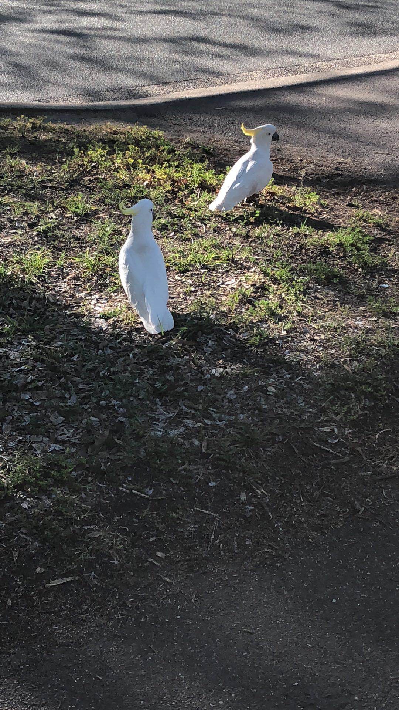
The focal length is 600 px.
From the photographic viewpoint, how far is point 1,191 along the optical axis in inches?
191

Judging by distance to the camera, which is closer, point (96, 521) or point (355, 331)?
point (96, 521)

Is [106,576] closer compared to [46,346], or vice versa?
[106,576]

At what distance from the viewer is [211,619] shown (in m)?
2.22

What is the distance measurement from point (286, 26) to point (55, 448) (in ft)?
30.3

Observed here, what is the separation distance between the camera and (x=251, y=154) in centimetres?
470

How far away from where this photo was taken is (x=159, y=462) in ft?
9.00

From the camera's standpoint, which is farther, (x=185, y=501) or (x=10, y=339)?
(x=10, y=339)

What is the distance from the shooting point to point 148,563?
2.39m

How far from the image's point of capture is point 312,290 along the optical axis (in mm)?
4035

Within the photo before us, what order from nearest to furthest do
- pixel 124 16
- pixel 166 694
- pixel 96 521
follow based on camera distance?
pixel 166 694
pixel 96 521
pixel 124 16

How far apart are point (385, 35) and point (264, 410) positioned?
8629 millimetres

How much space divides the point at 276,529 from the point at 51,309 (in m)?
1.96

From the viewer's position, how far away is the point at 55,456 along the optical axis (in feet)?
8.99

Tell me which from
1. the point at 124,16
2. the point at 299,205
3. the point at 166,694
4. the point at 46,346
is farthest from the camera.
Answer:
the point at 124,16

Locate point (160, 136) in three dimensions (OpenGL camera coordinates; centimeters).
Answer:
(-38, 213, -586)

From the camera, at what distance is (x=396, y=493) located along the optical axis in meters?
2.75

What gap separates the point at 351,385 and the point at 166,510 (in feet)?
4.10

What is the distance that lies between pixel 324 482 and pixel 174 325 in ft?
4.39

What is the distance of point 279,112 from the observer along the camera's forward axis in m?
6.70

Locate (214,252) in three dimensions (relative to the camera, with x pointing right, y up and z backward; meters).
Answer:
(0.11, 0.73, -4.28)

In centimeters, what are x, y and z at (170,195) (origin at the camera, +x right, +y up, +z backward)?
(-24, 133, -500)

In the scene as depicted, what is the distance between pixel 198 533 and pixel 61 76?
261 inches
